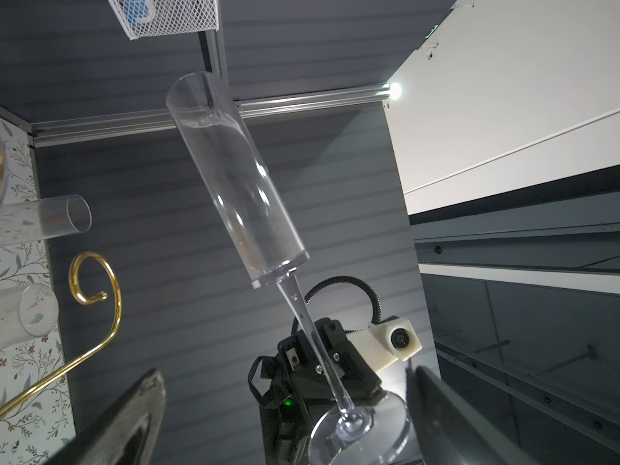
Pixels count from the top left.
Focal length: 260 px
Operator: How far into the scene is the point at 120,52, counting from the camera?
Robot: Somewhere near 453 millimeters.
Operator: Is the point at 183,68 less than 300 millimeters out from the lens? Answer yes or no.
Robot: No.
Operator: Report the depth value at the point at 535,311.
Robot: 2554 millimeters, roughly.
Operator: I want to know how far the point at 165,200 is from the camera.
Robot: It's 659 millimeters away.
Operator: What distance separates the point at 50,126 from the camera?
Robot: About 583 millimeters.
